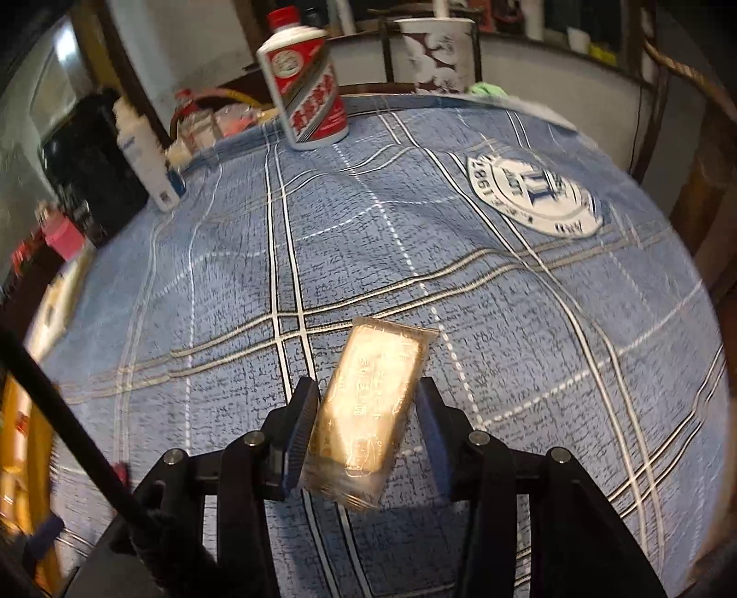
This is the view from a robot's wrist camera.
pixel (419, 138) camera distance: 23.7 centimetres
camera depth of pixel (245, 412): 13.0 centimetres
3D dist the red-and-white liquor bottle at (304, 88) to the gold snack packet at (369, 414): 29.3 centimetres
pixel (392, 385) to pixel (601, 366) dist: 11.1 centimetres
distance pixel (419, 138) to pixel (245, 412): 27.1 centimetres
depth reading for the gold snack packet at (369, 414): 11.2 centimetres
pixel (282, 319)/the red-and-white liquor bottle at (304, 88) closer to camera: pixel (282, 319)
